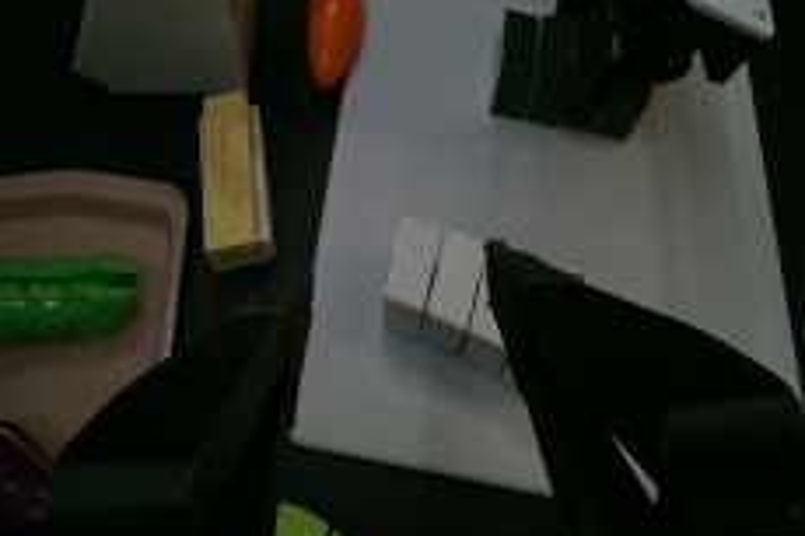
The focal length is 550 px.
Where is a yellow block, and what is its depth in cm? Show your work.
Position in the image: (243, 180)
Opposite edges: (200, 182), (263, 178)
Span in the image = sqrt((263 - 200)^2 + (182 - 178)^2) = 63 px
Actual span ≈ 3.4 cm
Depth = focal length * actual span / span in the image = 550 * 3.4 / 63 = 29.7 cm
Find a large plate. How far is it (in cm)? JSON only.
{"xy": [85, 390], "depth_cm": 28.4}
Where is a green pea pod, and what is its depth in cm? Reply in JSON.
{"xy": [43, 292], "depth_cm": 27.7}
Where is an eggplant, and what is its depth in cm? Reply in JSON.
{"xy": [1, 481], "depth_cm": 23.5}
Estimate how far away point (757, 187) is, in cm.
34.3
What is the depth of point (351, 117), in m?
0.350
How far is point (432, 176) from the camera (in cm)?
33.7
